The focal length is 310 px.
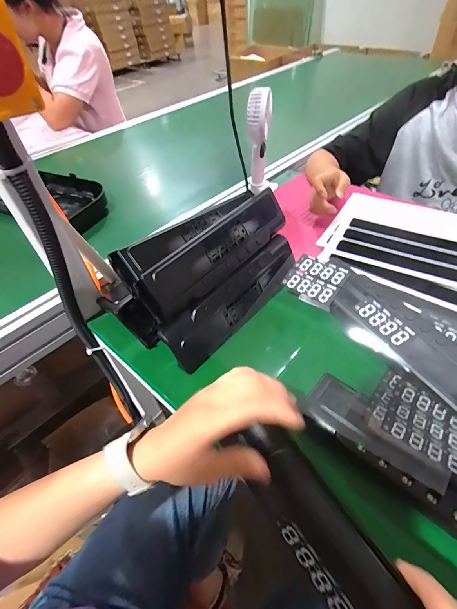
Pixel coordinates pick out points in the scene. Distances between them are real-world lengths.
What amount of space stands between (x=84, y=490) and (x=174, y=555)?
25.6 centimetres

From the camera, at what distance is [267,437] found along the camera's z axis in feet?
0.83

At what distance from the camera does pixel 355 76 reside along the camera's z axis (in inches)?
59.52

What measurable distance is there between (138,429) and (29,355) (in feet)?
1.10

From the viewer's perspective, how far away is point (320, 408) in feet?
1.11

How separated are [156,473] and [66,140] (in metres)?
1.13

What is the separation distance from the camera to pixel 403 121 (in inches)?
26.32

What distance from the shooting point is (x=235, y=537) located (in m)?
0.76

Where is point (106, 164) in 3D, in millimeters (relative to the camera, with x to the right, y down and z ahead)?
(-427, -487, 1087)

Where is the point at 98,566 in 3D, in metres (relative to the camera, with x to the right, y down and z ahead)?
(-0.178, 0.359, 0.426)

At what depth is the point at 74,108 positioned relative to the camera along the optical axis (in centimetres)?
110.8

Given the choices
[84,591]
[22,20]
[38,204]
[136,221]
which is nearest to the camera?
[38,204]

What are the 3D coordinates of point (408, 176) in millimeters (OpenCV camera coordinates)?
(408, -290, 708)

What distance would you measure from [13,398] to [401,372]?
1054 mm

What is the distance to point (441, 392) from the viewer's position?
333mm

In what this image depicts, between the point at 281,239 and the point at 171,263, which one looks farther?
the point at 281,239

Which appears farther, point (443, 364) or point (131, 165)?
point (131, 165)

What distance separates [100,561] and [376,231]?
0.67 meters

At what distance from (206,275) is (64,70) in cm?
106.1

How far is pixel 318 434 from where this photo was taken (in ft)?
1.16

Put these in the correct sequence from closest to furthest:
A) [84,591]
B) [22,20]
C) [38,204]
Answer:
[38,204]
[84,591]
[22,20]

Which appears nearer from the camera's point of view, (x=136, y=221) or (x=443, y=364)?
(x=443, y=364)

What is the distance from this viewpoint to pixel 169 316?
15.07 inches
